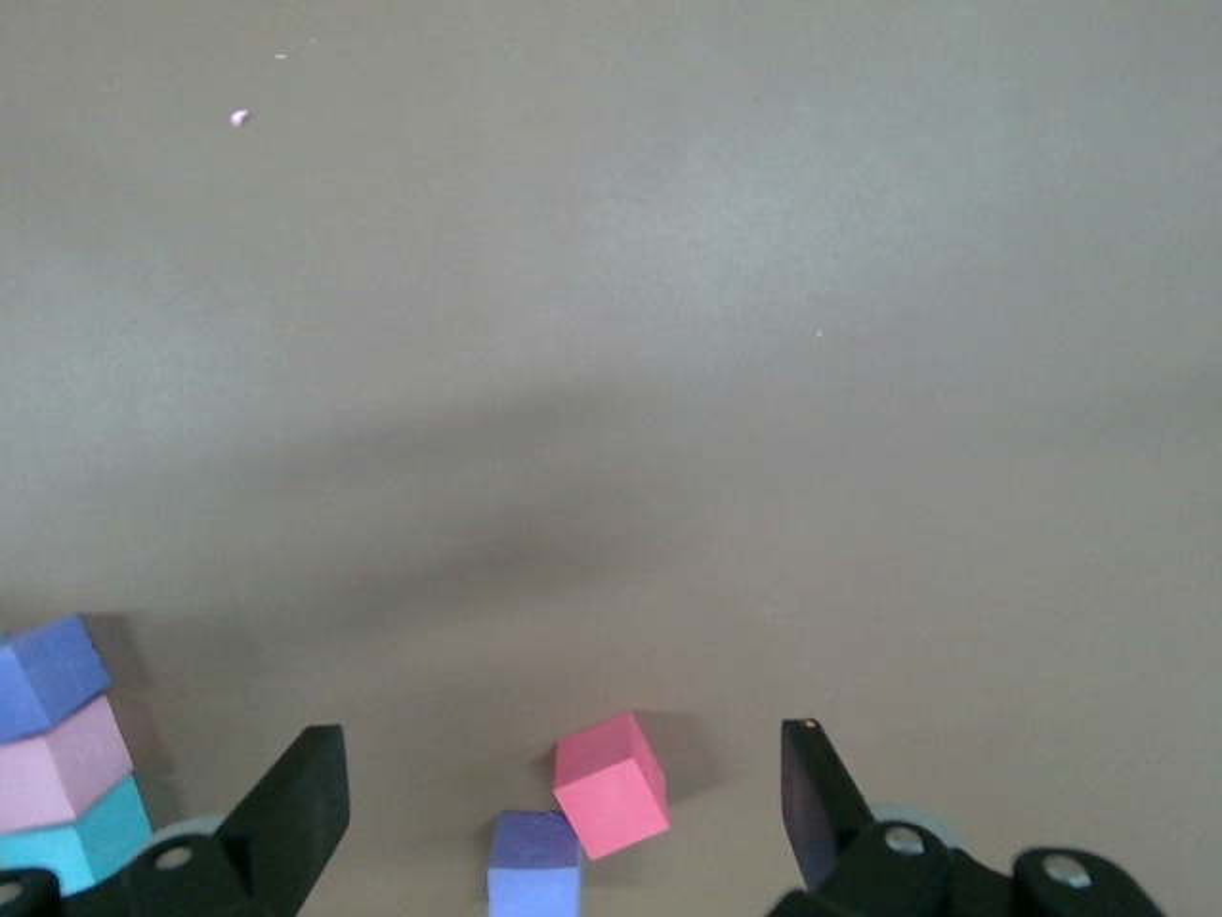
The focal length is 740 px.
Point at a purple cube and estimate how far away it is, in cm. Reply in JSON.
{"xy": [537, 864], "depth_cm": 50.6}
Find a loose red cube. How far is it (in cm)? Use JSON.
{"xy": [611, 782], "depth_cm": 48.6}
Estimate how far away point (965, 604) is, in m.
0.516
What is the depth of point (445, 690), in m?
0.540
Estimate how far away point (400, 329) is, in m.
0.488
